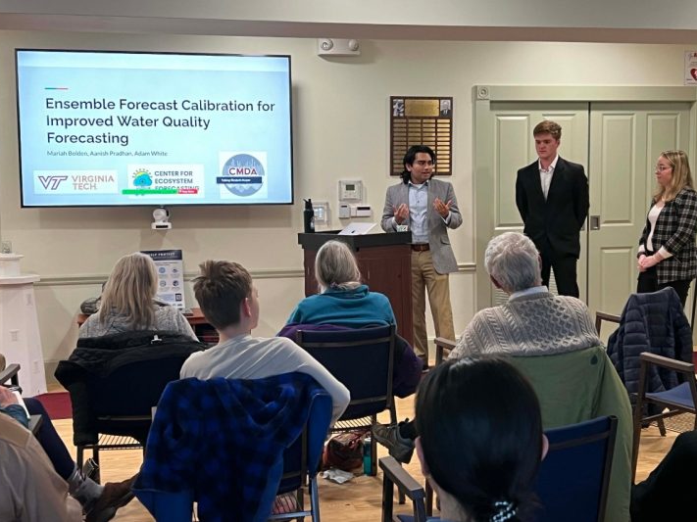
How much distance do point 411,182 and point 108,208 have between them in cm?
219

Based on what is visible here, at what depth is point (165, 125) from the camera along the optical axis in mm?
6103

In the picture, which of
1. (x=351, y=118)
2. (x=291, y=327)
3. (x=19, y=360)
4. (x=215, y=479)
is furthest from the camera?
(x=351, y=118)

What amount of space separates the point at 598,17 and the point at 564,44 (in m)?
2.46

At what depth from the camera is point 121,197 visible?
6088 millimetres

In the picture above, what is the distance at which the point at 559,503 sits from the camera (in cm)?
215

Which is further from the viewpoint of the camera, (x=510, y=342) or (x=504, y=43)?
(x=504, y=43)

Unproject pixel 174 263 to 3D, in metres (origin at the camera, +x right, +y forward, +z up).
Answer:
(-1.26, 6.16, -0.02)

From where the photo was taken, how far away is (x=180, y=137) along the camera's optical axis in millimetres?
6144

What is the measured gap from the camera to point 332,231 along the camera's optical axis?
619cm

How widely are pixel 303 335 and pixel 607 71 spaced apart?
4609 mm

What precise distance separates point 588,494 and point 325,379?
81 cm

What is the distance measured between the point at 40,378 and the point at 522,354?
13.3 feet

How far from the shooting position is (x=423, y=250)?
614 centimetres

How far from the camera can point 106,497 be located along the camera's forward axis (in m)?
3.15

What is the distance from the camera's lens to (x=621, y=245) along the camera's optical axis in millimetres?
7052

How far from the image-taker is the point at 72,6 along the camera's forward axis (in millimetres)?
3942

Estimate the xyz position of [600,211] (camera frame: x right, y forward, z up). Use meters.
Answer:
(2.07, 6.98, 0.41)

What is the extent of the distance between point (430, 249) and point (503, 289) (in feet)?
10.9

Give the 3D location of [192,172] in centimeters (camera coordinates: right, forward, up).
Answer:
(-113, 618, 64)

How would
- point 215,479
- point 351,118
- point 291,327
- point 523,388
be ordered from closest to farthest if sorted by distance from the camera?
point 523,388 → point 215,479 → point 291,327 → point 351,118

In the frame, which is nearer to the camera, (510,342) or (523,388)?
(523,388)

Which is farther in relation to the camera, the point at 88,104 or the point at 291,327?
the point at 88,104
